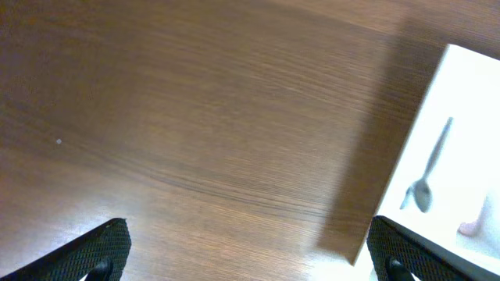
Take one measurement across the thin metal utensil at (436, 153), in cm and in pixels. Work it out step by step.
Real size: about 12.3 cm
Endpoints: (416, 203), (452, 117)
Apparent size = sqrt((452 - 416)^2 + (203 - 117)^2) = 93 px
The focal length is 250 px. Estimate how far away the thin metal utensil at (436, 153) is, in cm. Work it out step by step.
Depth = focal length * real size / apparent size = 250 * 12.3 / 93 = 33.1 cm
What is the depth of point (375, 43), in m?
0.323
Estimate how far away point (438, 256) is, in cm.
6.4
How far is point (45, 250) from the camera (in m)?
0.364
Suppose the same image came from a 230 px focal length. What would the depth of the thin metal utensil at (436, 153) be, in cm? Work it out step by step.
Depth = focal length * real size / apparent size = 230 * 12.3 / 93 = 30.4 cm
